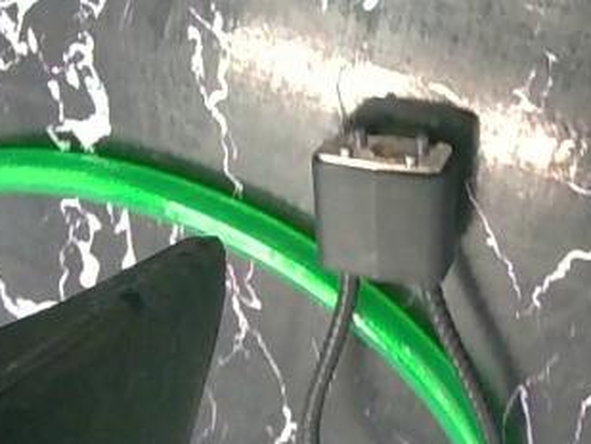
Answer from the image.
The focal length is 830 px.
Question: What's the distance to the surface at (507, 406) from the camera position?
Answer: 242 millimeters

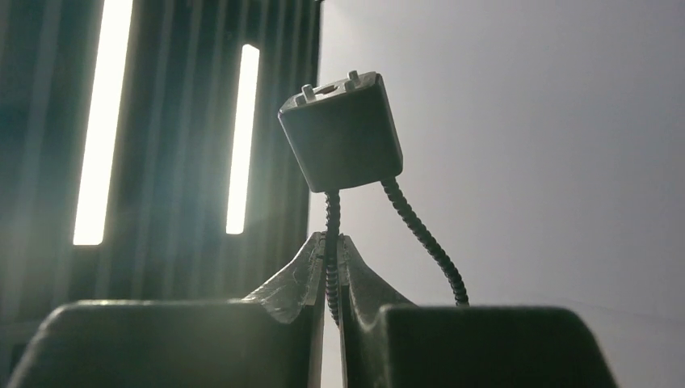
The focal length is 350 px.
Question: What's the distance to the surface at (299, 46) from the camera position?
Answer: 2800 millimeters

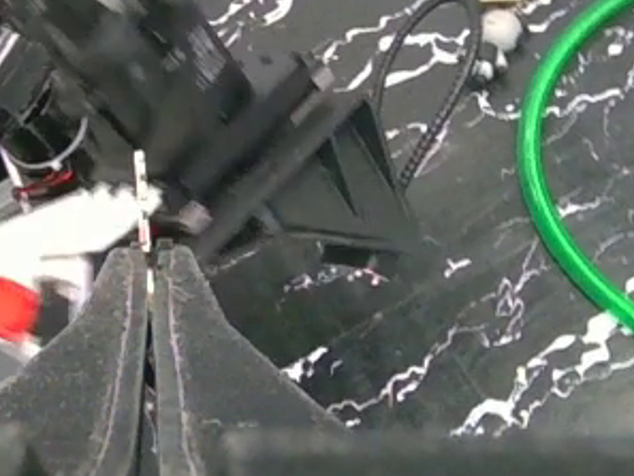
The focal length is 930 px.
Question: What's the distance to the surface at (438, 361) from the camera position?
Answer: 528 millimeters

